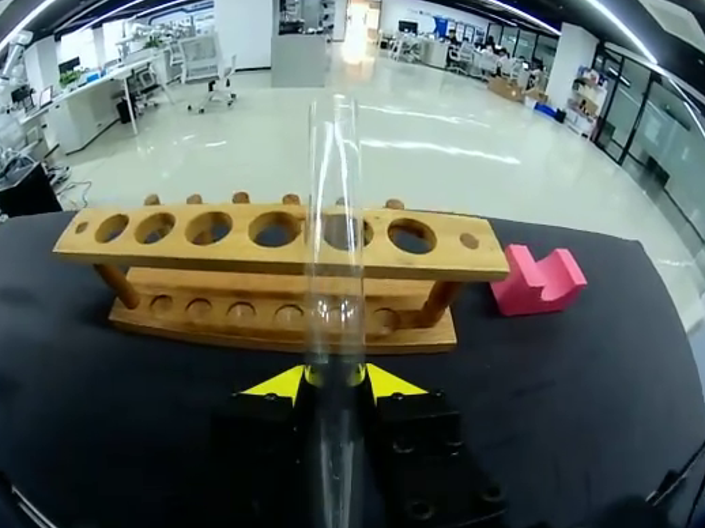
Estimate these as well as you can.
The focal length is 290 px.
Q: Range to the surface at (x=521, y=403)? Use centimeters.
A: Approximately 15.4 cm
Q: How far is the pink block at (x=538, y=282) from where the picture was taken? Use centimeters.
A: Approximately 17.8 cm
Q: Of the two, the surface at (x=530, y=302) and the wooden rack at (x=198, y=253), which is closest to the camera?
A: The wooden rack at (x=198, y=253)
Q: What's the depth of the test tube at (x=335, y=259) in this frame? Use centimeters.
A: Approximately 9.9 cm
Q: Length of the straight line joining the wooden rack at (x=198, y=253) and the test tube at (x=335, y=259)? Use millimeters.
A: Approximately 57 mm
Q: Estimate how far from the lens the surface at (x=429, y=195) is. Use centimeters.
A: Approximately 180.6 cm
